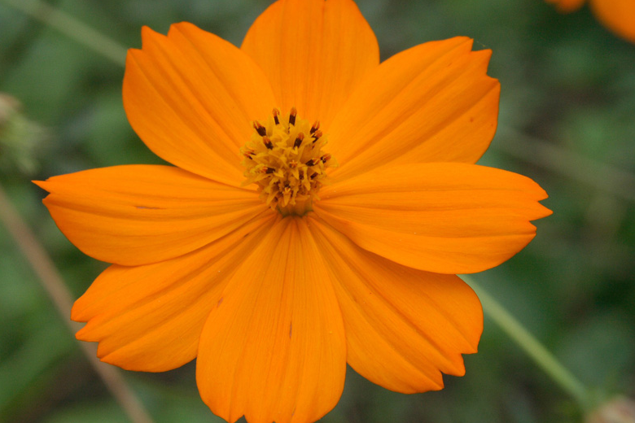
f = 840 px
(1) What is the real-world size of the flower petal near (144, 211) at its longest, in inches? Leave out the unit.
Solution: 1.0
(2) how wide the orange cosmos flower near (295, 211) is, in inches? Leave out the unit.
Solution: 2.1
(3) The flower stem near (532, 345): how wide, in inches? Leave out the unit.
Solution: 0.1
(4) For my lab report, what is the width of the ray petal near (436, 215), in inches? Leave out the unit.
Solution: 0.5
